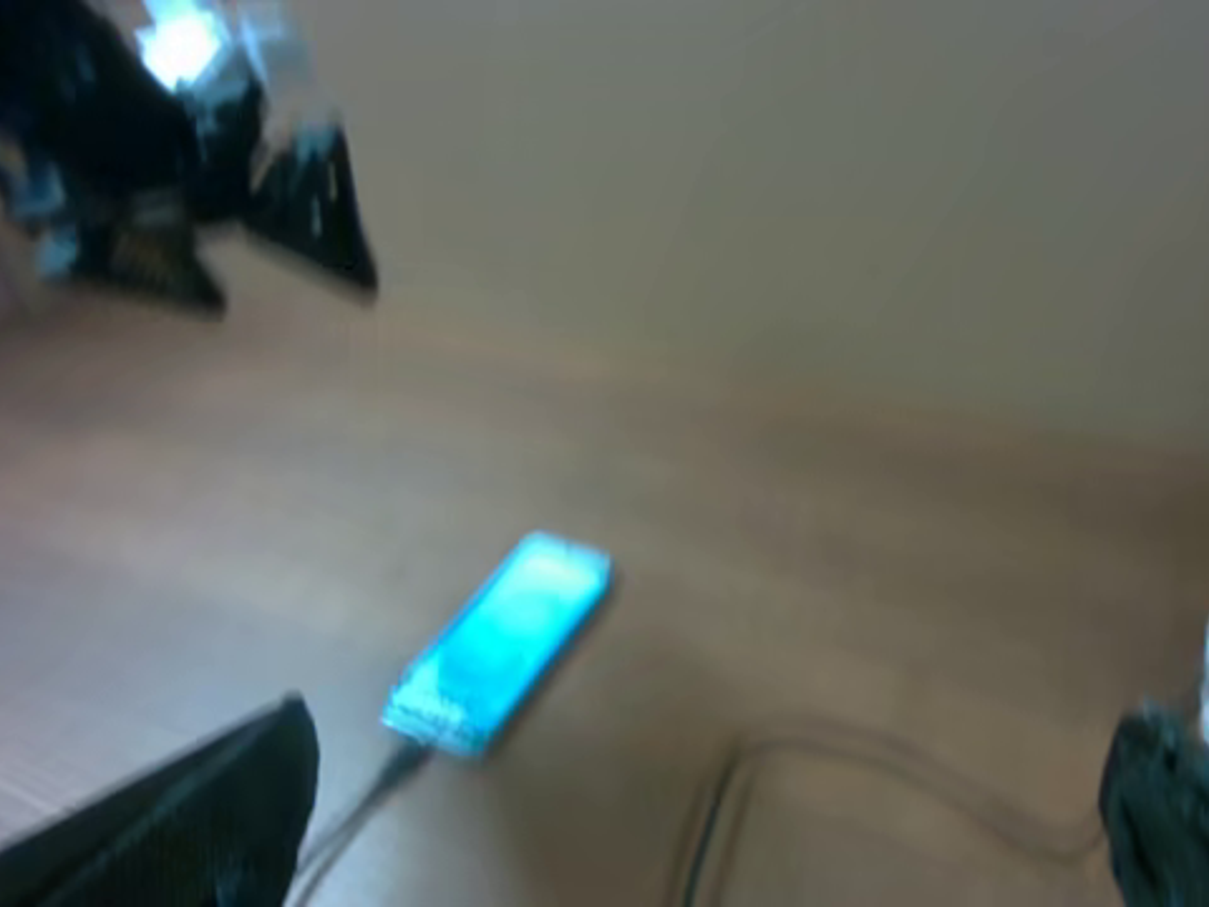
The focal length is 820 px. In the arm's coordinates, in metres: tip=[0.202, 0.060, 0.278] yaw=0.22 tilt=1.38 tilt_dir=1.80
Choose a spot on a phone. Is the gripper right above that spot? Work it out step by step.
Phone: pixel (477, 671)
Going straight down, the gripper lands: below the picture
Gap right in the picture ≈ -0.137 m
Gap up in the picture ≈ 0.246 m
Picture right, in the arm's axes = (cos(yaw), sin(yaw)) = (cos(0.22), sin(0.22)) = (0.976, 0.218)
Picture up, in the arm's axes = (-sin(yaw), cos(yaw)) = (-0.218, 0.976)
Move = gap right * picture right + gap up * picture up = -0.137 * (0.976, 0.218) + 0.246 * (-0.218, 0.976) = (-0.187, 0.210) m
New position = tip + move = (0.202, 0.060) + (-0.187, 0.210) = (0.015, 0.270) m
Length of the move = sqrt((-0.187)^2 + 0.210^2) = 0.281 m
Lined up (within 0.02 m)? 0.281 >= 0.02, so no
